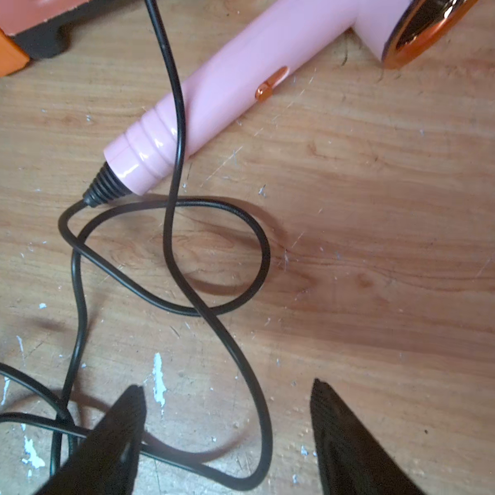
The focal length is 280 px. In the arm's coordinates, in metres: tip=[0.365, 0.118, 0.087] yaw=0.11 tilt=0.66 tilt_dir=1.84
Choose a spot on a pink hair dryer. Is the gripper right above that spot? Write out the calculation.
Pink hair dryer: pixel (399, 26)
Where the gripper would land: (245, 357)
Offset right in the image ≈ 0.081 m
Offset up in the image ≈ 0.158 m
Image right, in the arm's axes = (cos(yaw), sin(yaw)) = (cos(0.11), sin(0.11)) = (0.994, 0.110)
Image up, in the arm's axes = (-sin(yaw), cos(yaw)) = (-0.110, 0.994)
Move = offset right × image right + offset up × image up = 0.081 × (0.994, 0.110) + 0.158 × (-0.110, 0.994) = (0.063, 0.166) m
Target = tip + move = (0.365, 0.118) + (0.063, 0.166) = (0.428, 0.284) m
Distance to move = √(0.063² + 0.166²) = 0.178 m
Lined up (within 0.02 m)? 0.178 ≥ 0.02, so no
